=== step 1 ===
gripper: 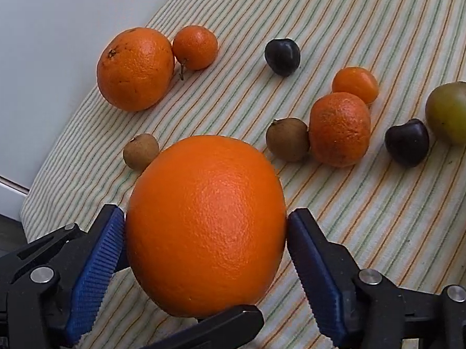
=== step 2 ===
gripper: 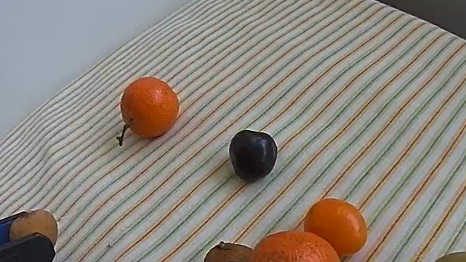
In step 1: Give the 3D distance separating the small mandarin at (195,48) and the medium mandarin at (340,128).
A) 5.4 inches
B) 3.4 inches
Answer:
A
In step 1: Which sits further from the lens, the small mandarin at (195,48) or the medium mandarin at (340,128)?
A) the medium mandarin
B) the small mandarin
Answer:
B
